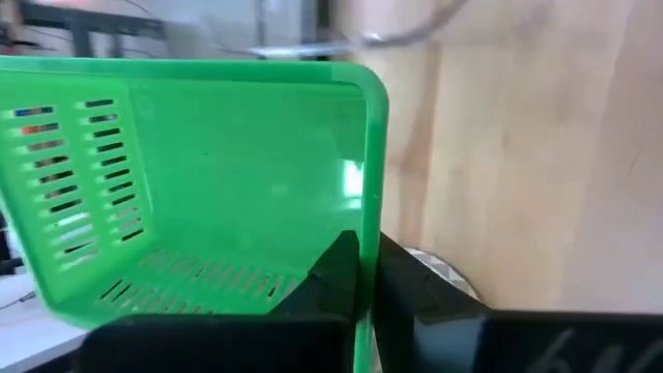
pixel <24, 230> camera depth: 5.5 inches.
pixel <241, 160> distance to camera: 6.2 inches.
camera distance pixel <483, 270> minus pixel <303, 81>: 6.5 inches.
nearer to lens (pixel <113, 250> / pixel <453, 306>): Pixel <453, 306>.
